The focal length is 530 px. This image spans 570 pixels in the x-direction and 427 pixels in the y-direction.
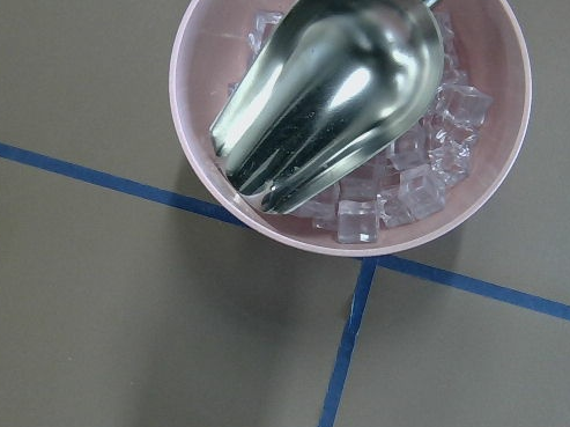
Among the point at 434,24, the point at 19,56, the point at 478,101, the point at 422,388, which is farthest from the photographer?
the point at 19,56

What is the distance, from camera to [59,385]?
363mm

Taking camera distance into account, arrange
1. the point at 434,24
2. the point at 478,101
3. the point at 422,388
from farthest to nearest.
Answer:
the point at 422,388, the point at 478,101, the point at 434,24

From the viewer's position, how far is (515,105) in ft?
1.013

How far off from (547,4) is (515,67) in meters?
0.131

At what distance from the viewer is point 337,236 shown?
32.6cm

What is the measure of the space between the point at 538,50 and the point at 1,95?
1.311ft

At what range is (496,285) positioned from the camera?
1.199 ft

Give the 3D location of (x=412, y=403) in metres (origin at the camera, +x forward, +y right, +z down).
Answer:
(0.354, 0.085, 0.127)

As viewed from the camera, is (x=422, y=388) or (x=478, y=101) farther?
(x=422, y=388)

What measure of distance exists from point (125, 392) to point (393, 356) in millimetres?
182

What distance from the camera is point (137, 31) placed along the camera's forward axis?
407 mm

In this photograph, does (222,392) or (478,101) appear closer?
(478,101)

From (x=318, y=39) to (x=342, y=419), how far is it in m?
0.242

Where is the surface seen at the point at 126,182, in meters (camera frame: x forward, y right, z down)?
(0.387, -0.113, -0.022)

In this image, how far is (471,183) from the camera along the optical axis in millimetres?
315

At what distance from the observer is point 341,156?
30.9cm

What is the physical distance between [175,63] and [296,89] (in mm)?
70

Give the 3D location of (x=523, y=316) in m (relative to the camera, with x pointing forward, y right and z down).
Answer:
(0.361, 0.163, 0.071)

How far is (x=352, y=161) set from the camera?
30.5 cm

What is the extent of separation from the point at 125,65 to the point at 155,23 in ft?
0.129

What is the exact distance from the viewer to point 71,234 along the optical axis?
1.251 ft

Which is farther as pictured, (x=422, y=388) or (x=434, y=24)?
(x=422, y=388)
